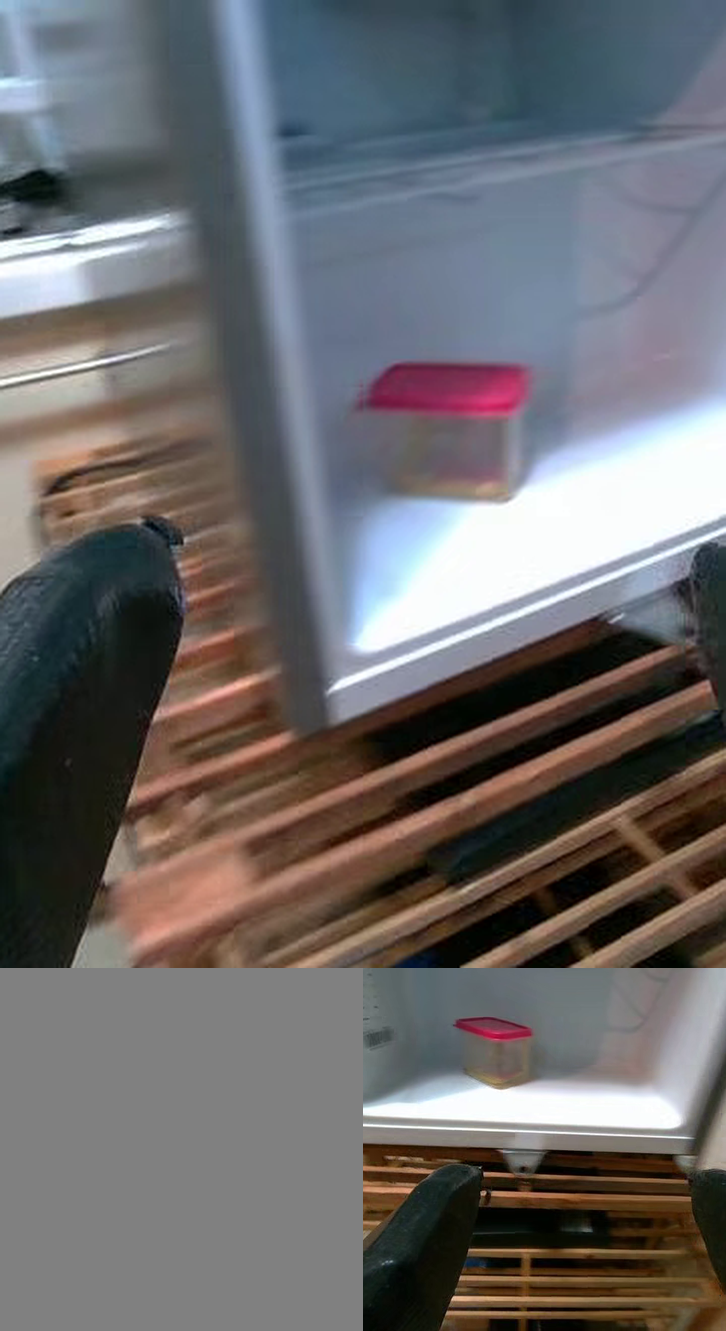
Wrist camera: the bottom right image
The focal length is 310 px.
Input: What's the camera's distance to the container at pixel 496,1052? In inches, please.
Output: Around 14.2 in.
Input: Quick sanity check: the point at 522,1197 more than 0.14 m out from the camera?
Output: Yes.
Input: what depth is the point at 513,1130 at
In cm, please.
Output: Around 32.4 cm.
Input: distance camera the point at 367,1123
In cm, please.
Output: Around 31.8 cm.
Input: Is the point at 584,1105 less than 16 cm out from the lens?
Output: No.
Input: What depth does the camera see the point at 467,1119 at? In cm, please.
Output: Around 32.3 cm.
